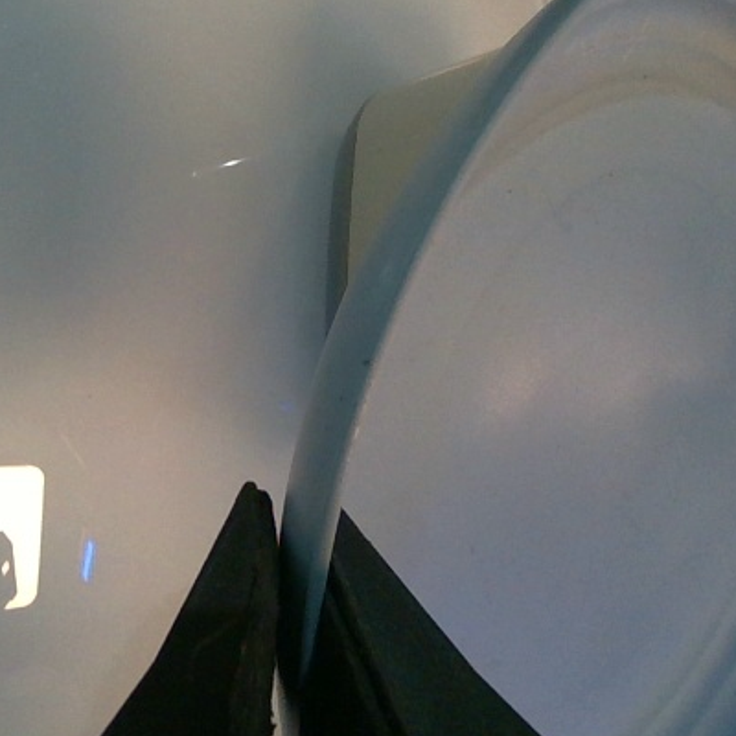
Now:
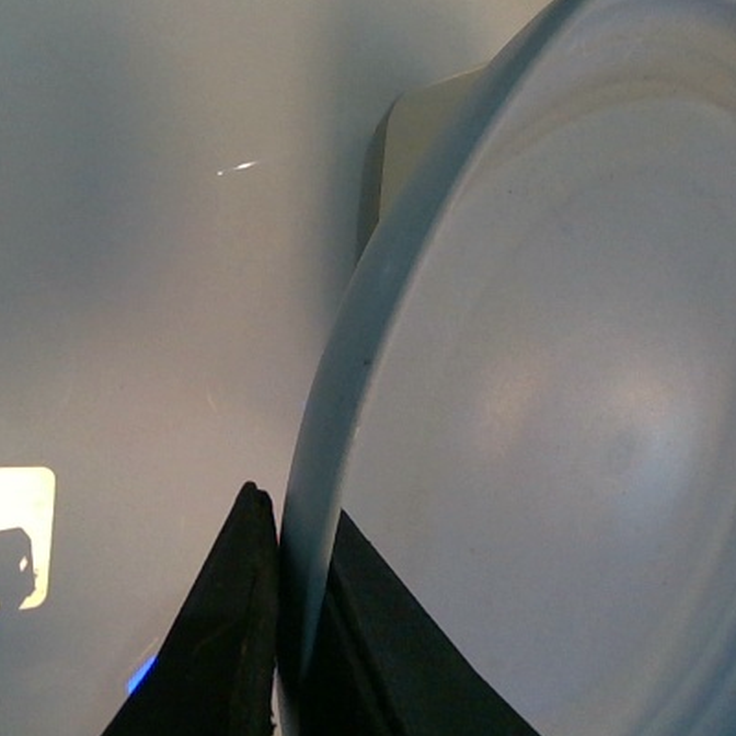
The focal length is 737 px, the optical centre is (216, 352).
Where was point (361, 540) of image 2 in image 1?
on the gripper
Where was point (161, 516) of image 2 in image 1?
[145, 516]
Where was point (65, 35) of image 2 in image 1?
[40, 42]
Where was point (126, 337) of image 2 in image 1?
[107, 339]
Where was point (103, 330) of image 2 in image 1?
[84, 333]
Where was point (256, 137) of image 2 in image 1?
[233, 139]
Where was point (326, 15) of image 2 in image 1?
[300, 18]
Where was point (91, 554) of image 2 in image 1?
[76, 556]
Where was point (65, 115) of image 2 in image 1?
[41, 120]
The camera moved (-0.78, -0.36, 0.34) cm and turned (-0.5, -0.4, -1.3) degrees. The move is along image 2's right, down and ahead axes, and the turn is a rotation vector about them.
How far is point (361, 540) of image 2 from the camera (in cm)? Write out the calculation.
Match in image 1: it moves with the camera, so can't triangulate
Depth by eye ≈ 8.4 cm
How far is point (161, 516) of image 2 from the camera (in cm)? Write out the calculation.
Match in image 1: (145, 516)
Lens distortion: small
With the camera's turn undone = (145, 516) rotated by (0.5, 0.4, 1.3) degrees = (147, 508)
Shift in x = 147 - 161 = -14 px
Pixels from centre = 147 - 216 = -69 px
Depth = (focal length · move right - pixels from centre · move ahead) / shift = (737 · (-0.78) - (-69) · 0.34) / (-14) = (-574.86 - (-23.46)) / (-14) = -551.4 / (-14) = 39.4 cm
